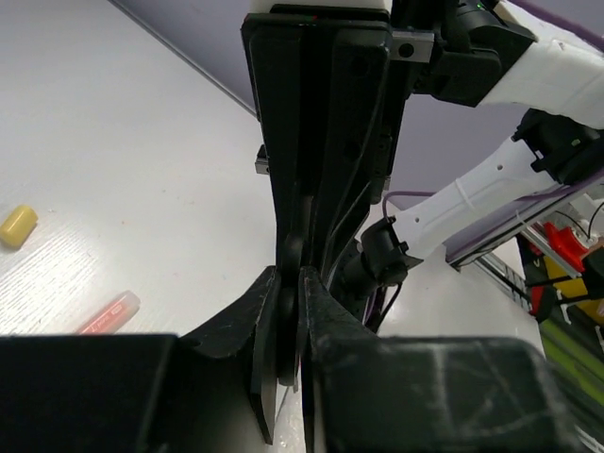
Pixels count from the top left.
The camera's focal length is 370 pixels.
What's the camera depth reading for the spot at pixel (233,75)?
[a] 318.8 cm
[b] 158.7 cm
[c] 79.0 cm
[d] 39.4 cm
[c] 79.0 cm
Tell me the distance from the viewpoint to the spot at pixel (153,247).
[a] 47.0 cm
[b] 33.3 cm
[a] 47.0 cm
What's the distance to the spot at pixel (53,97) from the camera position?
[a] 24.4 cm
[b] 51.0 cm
[b] 51.0 cm
